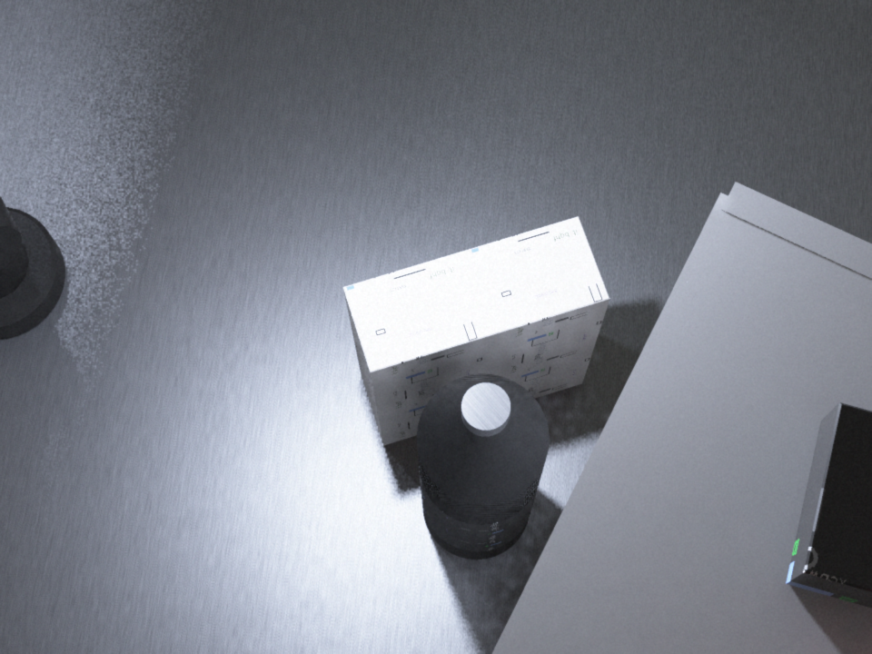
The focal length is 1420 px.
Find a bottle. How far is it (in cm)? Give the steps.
Position in the image: (480, 463)
Edges: (419, 466), (543, 466)
Span in pixels = 543 - 419 = 124 px
Real span ~ 8.2 cm
Distance from the camera = focal length * real span / span in pixels = 1420 * 8.2 / 124 = 93.9 cm
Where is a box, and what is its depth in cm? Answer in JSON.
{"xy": [478, 322], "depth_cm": 98.4}
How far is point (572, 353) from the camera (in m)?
1.094
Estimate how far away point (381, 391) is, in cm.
102.5
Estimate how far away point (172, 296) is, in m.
1.220
